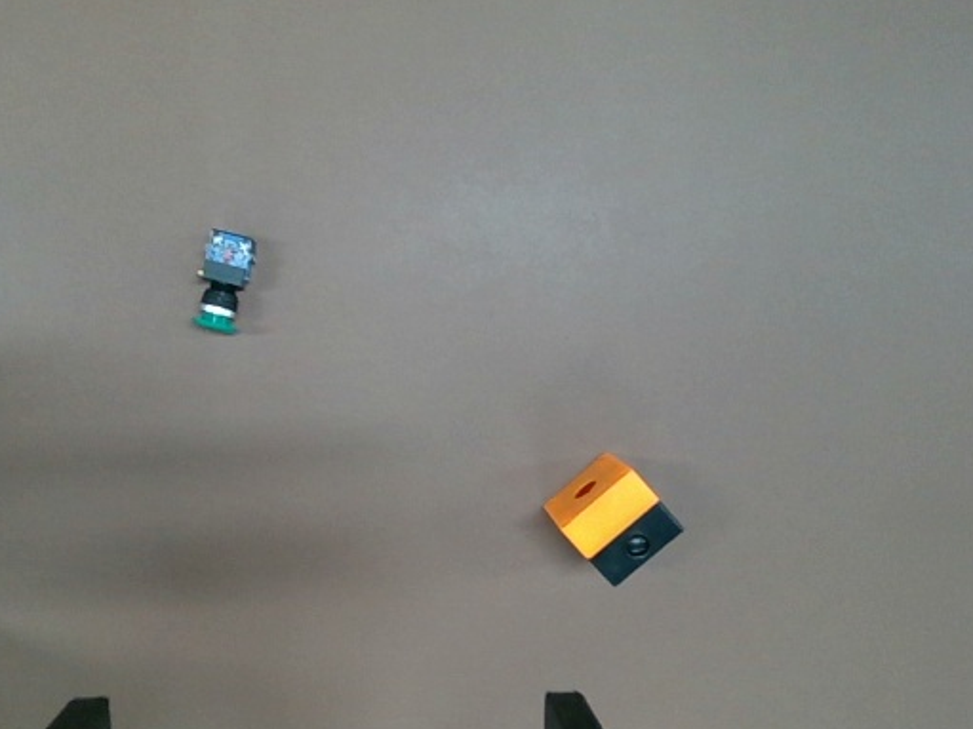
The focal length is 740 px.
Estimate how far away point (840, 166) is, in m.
0.584
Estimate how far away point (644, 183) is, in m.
0.592
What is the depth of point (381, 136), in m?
0.592
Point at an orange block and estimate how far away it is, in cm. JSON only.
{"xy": [608, 497], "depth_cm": 56.2}
